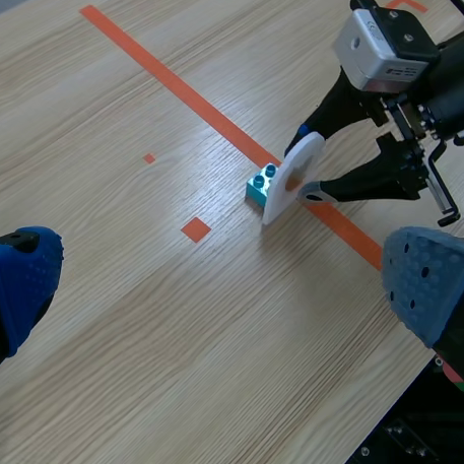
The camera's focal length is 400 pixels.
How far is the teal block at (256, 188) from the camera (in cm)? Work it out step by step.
Actual span ≈ 3.2 cm
Edge pixels: (253, 200), (264, 166)
Span in pixels = √((264 − 253)² + (200 − 166)²) = 36 px
Distance = focal length × actual span / span in pixels = 400 × 3.2 / 36 = 35.6 cm
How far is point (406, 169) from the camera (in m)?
0.252
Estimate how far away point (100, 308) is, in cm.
33.1
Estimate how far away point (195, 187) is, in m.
0.380
